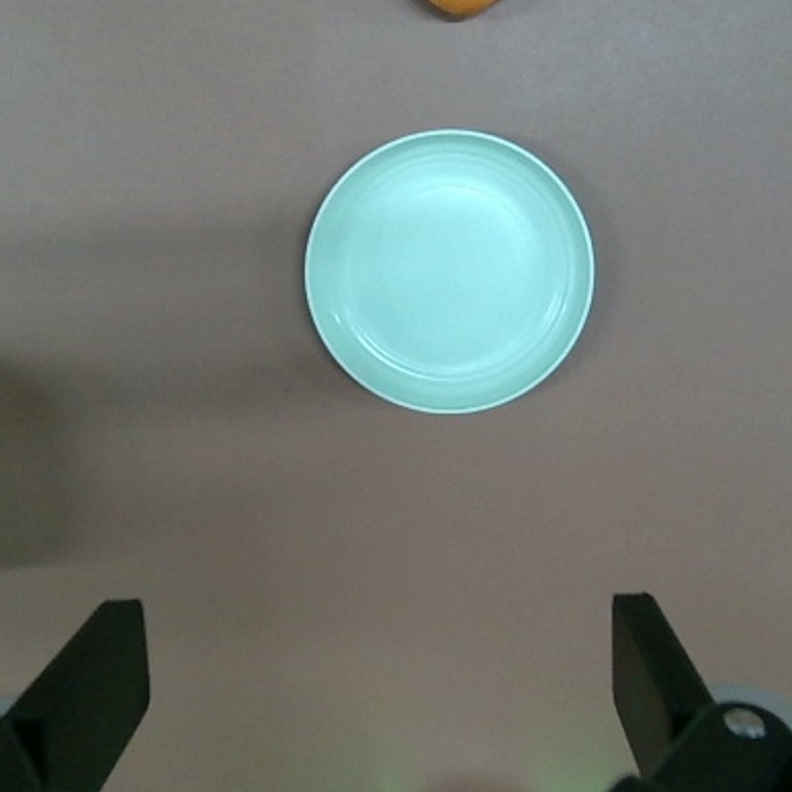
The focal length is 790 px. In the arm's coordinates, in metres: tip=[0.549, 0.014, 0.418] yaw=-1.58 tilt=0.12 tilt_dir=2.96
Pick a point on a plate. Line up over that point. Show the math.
Plate: pixel (449, 273)
Going straight down, the gripper lands at: (437, 248)
Gap right in the image ~ 0.008 m
Gap up in the image ~ -0.018 m
Image right, in the arm's axes = (cos(yaw), sin(yaw)) = (cos(-1.58), sin(-1.58)) = (-0.009, -1.000)
Image up, in the arm's axes = (-sin(yaw), cos(yaw)) = (1.000, -0.009)
Move = gap right * image right + gap up * image up = 0.008 * (-0.009, -1.000) + (-0.018) * (1.000, -0.009) = (-0.018, -0.008) m
New position = tip + move = (0.549, 0.014) + (-0.018, -0.008) = (0.531, 0.006) m
Distance to move = sqrt((-0.018)**2 + (-0.008)**2) = 0.01970 m
Lined up before the move (within 0.02 m)? 0.01970 < 0.02, so yes
